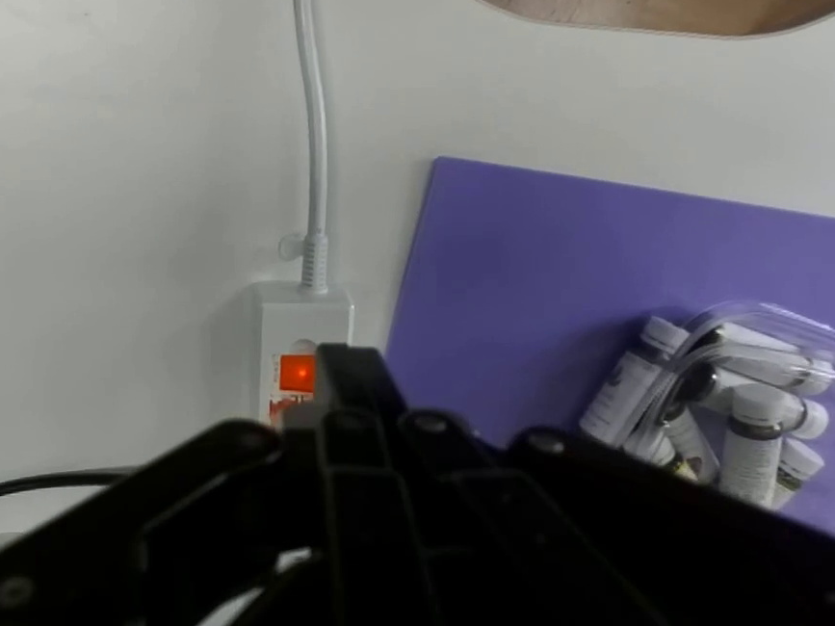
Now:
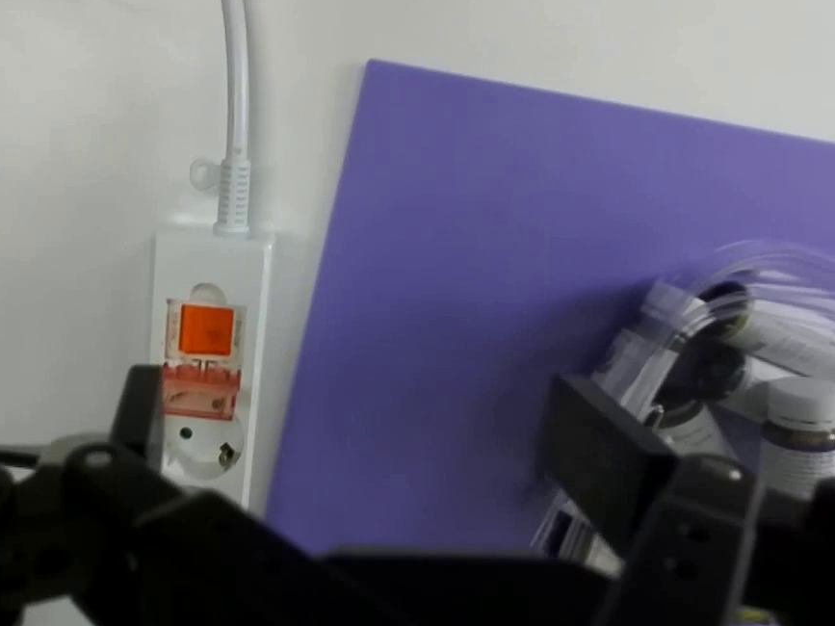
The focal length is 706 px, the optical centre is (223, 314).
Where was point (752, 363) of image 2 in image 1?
[721, 373]
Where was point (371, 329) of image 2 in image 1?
[427, 361]
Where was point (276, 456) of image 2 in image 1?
hidden
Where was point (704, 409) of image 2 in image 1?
[686, 408]
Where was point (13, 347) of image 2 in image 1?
[128, 394]
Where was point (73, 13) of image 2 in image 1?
[180, 122]
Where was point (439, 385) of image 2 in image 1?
[481, 400]
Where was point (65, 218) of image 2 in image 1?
[173, 287]
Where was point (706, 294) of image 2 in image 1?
[687, 322]
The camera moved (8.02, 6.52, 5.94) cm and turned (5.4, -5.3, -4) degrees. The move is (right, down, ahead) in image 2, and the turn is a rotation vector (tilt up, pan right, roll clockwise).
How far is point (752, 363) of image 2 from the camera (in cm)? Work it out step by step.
Match in image 1: (721, 373)
Lens distortion: small
Without the rotation = (721, 373) rotated by (-5.4, 5.3, 4) degrees = (827, 488)
Disparity in y = 488 − 363 = 125 px
Pixels from centre = 488 − 314 = 174 px
Depth = (focal length × move down − pixels from centre × move ahead) ÷ disparity = (706 × 6.52 − 174 × 5.94) ÷ 125 = (4603.12 − 1033.56) ÷ 125 = 3569.56 ÷ 125 = 28.6 cm
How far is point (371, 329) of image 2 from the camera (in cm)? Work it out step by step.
Match in image 1: (427, 361)
Lens distortion: small
Without the rotation = (427, 361) rotated by (-5.4, 5.3, 4) degrees = (496, 448)
Disparity in x = 496 − 371 = 125 px
Pixels from centre = 496 − 223 = 273 px
Depth = (focal length × move right − pixels from centre × move ahead) ÷ disparity = (706 × 8.02 − 273 × 5.94) ÷ 125 = (5662.12 − 1621.62) ÷ 125 = 4040.5 ÷ 125 = 32.3 cm
